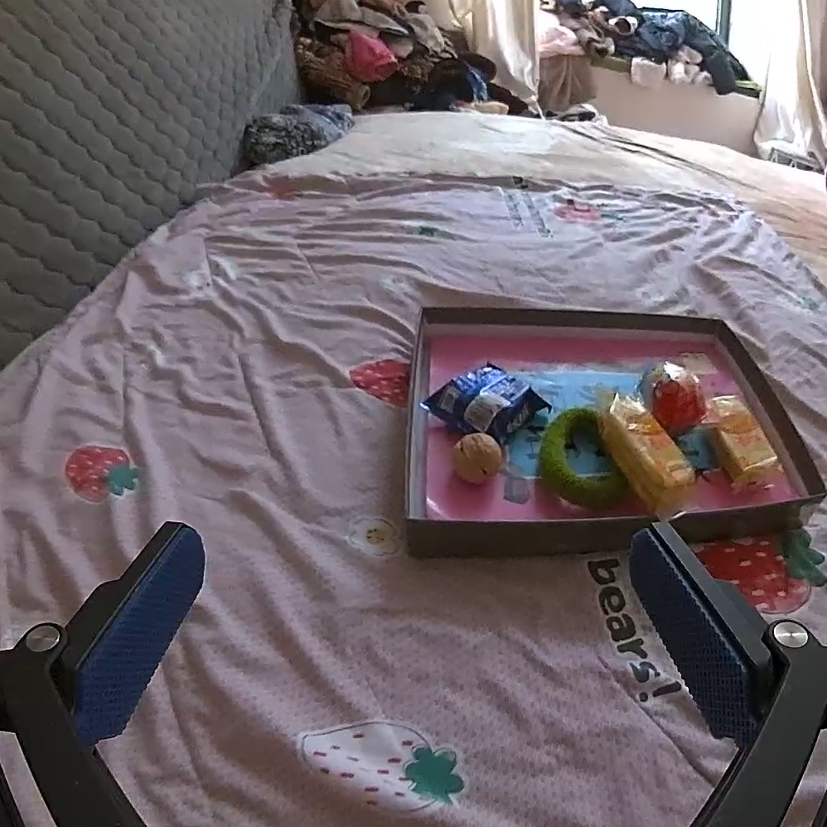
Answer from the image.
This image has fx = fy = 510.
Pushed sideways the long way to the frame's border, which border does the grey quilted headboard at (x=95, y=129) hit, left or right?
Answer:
Right.
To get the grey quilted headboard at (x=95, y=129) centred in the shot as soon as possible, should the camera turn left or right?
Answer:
Left.
